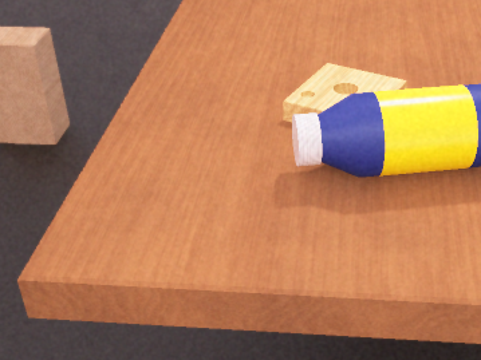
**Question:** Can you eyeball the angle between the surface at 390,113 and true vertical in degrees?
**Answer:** 58

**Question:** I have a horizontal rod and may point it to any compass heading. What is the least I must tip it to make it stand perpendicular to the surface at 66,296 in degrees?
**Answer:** 0

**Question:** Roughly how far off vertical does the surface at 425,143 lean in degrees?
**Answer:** 13

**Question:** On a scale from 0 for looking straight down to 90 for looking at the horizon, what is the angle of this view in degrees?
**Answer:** 56

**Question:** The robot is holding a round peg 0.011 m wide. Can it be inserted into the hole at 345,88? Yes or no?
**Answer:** Yes.

